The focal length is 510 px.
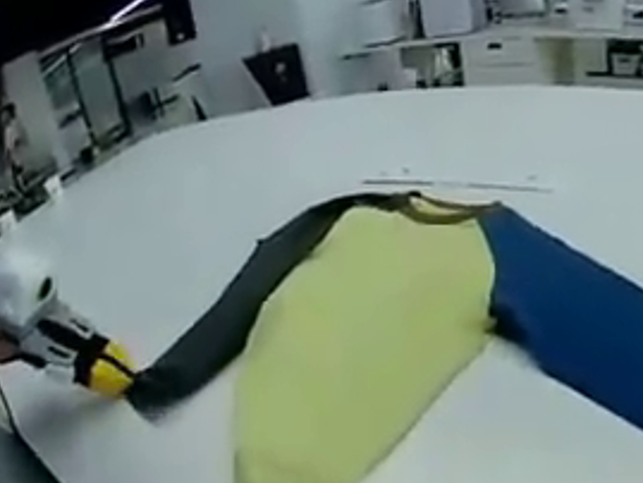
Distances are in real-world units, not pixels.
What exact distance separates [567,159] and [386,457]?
1.774 feet

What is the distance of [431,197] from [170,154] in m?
1.094

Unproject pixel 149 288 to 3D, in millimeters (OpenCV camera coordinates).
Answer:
(-242, 53, 672)

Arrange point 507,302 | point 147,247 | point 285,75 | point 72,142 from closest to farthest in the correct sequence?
point 507,302 → point 147,247 → point 285,75 → point 72,142

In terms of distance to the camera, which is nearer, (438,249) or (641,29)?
(438,249)

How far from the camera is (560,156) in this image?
67.2 centimetres

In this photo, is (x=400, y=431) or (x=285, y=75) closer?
(x=400, y=431)

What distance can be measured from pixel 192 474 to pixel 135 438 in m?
0.091

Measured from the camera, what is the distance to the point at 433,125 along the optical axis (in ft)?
3.165

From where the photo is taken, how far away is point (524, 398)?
307mm

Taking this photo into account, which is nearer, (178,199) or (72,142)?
(178,199)

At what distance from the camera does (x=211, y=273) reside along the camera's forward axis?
25.26 inches

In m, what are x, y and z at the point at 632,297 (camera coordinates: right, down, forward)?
(0.251, 0.040, 0.353)

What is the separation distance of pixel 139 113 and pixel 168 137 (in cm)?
478.0

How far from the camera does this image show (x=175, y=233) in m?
0.832

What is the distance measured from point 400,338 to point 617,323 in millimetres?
175

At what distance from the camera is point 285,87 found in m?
2.992

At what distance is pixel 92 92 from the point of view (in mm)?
6030

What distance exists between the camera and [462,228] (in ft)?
1.757

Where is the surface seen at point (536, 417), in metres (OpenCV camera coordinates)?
(0.137, 0.114, 0.290)

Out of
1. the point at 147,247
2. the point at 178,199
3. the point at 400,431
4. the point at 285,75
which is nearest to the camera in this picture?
the point at 400,431

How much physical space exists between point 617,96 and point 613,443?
3.002 ft

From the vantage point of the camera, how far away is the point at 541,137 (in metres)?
0.764
